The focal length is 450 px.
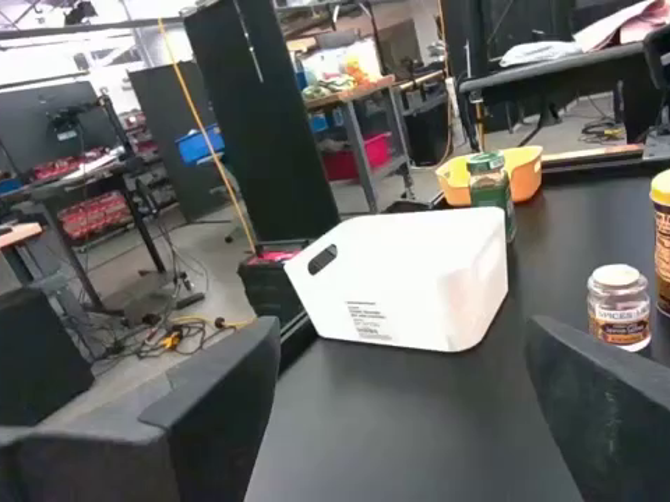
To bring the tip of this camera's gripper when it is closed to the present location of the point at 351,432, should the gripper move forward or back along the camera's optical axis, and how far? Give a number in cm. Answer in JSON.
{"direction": "forward", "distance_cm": 22.6}

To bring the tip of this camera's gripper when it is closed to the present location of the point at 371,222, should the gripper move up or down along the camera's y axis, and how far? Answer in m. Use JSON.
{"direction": "up", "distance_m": 0.053}

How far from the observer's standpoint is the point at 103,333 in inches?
115.71

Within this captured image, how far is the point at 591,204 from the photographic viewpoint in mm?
567

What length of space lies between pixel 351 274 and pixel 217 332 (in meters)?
2.261

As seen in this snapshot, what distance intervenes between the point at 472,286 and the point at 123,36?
5.927 m

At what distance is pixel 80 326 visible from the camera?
2608 mm

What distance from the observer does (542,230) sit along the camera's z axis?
54.5cm

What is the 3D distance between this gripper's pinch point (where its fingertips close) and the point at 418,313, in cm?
27.2

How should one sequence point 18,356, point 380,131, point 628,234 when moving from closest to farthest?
point 628,234
point 18,356
point 380,131

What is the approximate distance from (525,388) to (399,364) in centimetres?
10.9

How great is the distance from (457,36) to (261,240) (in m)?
2.571

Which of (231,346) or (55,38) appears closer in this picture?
(231,346)

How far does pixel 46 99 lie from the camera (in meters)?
2.649

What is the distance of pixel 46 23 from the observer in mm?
4804

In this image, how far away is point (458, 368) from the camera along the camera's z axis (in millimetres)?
362

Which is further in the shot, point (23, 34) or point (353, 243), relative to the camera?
point (23, 34)

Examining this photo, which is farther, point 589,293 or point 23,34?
point 23,34

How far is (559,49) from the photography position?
1035 millimetres

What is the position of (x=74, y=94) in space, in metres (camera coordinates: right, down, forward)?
(-1.546, -0.936, 2.784)

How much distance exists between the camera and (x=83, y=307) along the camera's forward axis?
2885 millimetres

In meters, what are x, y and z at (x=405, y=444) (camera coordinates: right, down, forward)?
(0.049, 0.133, 0.307)

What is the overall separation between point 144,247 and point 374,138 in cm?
244.7

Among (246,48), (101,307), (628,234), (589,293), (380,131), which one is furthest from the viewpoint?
(380,131)

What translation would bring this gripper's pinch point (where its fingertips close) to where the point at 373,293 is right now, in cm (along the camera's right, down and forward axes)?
(1.7, 1.7, 28.1)

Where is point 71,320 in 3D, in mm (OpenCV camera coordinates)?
(-1443, 381, 2562)

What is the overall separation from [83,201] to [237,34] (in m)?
1.508
